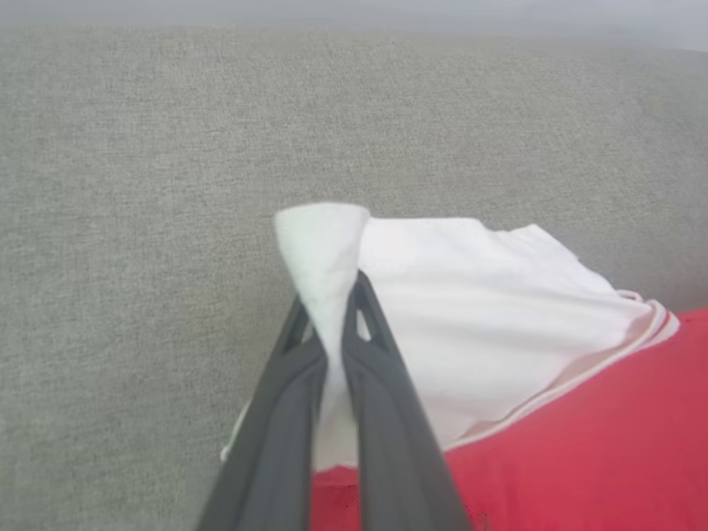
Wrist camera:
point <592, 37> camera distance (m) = 0.59
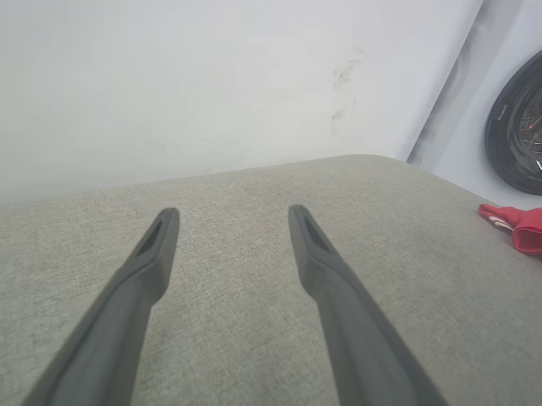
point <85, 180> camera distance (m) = 0.40
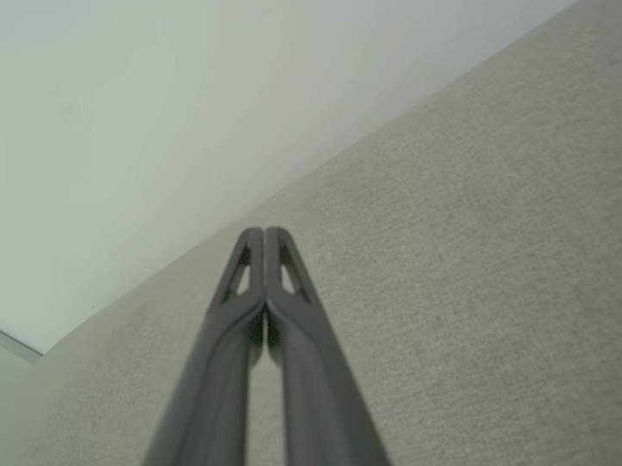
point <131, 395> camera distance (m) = 0.40
